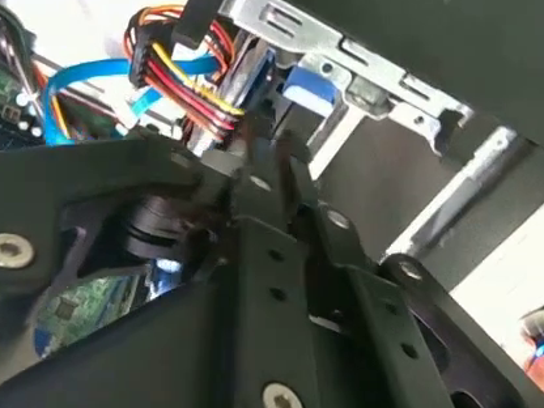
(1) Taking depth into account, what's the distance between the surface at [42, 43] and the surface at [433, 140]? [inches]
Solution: ~10.2 in
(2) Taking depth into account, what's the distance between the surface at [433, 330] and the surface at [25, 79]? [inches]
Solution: ~9.0 in
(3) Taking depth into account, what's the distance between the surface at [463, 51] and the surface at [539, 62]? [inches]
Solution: ~0.8 in
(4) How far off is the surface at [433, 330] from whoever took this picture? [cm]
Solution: ~11.3 cm
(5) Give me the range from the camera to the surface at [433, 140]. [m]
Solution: ~0.178 m
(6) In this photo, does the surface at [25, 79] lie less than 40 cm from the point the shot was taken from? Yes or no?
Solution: yes
